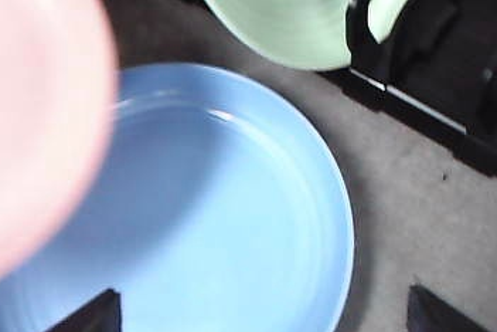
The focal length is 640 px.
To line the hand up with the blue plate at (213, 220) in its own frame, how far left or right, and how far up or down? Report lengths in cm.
Left by 2.6cm and down by 8.5cm

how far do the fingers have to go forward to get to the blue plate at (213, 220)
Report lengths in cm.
~20.4cm

